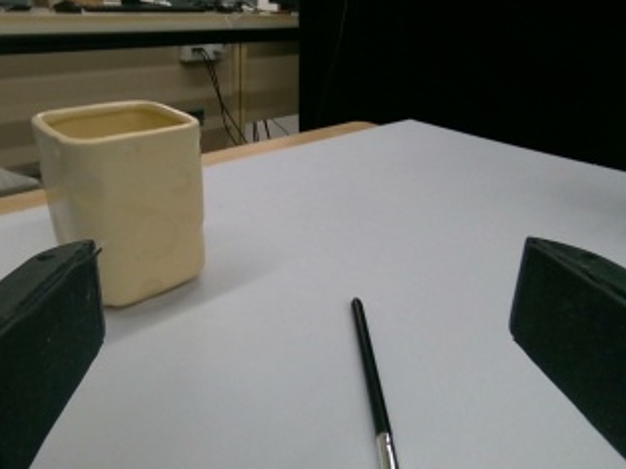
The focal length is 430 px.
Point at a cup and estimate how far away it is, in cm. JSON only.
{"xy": [120, 148], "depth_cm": 22.4}
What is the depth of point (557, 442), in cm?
19.5
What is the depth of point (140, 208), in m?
0.247
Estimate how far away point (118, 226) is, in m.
0.243
